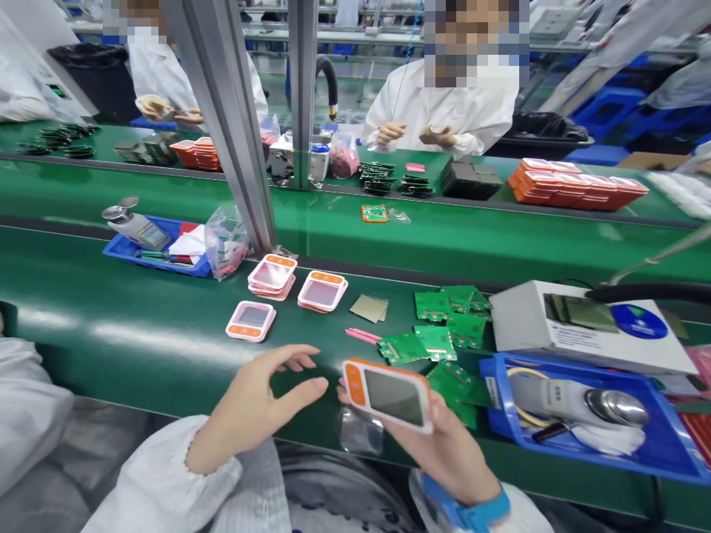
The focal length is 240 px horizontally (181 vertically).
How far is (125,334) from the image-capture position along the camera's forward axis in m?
0.336

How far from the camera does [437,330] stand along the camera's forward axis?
44.9 centimetres

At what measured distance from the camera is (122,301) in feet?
1.217

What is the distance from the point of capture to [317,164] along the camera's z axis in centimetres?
63.9

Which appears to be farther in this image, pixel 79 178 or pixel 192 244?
pixel 79 178

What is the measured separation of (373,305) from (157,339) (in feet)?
1.277

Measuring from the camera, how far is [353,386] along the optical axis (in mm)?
231

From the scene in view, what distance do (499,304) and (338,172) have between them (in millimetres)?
596

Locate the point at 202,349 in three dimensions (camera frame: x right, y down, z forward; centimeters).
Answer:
(-25.5, 18.6, 35.2)

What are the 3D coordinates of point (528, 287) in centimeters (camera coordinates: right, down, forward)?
(26.0, 4.3, 43.3)

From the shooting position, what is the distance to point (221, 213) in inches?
12.96

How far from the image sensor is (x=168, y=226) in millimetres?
452

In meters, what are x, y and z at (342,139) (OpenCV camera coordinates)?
(-0.041, -0.461, 0.659)

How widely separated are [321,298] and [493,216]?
0.589 m

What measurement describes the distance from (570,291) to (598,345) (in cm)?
10.0

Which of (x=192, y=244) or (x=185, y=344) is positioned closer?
(x=185, y=344)

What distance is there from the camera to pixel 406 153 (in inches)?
37.69

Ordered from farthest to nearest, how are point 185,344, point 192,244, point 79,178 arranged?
point 79,178 > point 192,244 > point 185,344

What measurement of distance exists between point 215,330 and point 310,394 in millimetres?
271

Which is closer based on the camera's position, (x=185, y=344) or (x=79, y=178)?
(x=185, y=344)

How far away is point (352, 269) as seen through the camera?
49.1 centimetres

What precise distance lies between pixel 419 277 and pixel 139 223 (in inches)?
22.30

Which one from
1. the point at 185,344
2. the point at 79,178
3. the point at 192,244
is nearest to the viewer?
the point at 185,344
